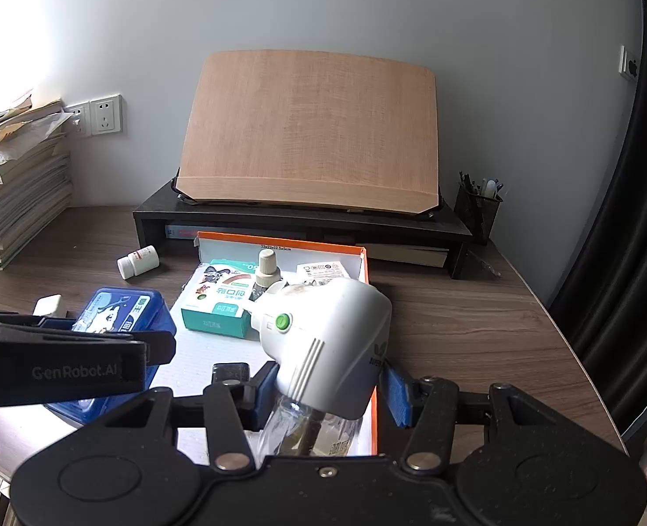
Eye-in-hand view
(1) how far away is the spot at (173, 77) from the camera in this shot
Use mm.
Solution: 503 millimetres
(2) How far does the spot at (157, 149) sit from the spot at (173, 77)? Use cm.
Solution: 15.1 centimetres
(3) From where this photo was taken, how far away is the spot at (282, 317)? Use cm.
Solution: 12.8 centimetres
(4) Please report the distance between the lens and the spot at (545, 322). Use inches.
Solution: 15.5 inches
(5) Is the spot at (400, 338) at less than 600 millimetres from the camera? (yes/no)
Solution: Yes
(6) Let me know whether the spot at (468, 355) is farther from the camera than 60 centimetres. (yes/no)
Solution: No
